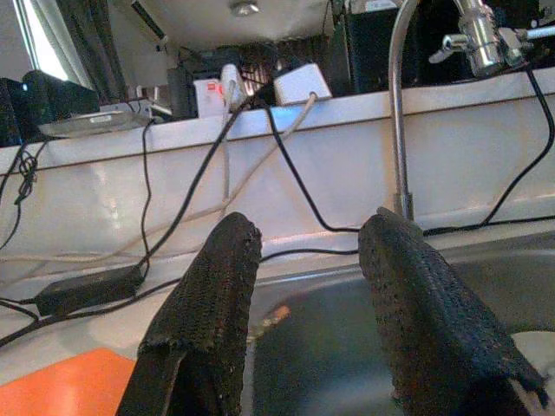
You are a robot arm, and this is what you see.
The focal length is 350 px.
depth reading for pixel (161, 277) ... 21.3 in
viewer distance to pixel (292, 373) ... 17.1 in
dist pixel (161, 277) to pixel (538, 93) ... 23.9 in
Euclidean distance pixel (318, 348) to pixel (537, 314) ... 12.3 in
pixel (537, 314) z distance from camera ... 19.2 in
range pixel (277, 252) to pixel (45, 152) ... 14.6 in
